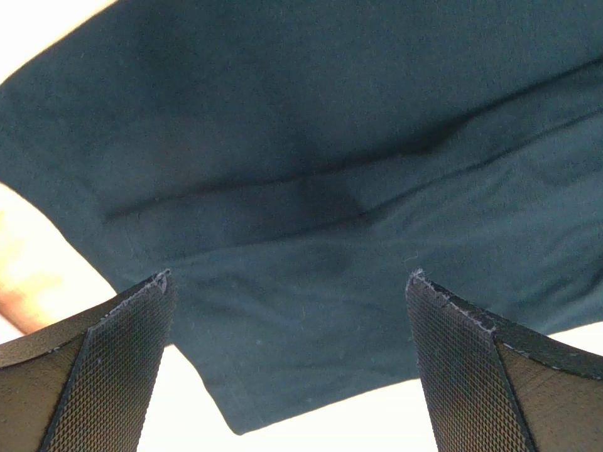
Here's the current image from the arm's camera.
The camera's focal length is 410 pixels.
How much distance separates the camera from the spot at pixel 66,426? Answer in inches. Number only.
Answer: 3.0
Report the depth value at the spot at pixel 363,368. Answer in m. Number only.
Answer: 0.243
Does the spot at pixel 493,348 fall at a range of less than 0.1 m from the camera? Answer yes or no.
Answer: Yes.
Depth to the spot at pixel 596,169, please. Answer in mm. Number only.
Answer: 177
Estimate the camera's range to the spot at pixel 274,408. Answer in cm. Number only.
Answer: 26.4
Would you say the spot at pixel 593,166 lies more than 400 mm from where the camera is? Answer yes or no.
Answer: No.
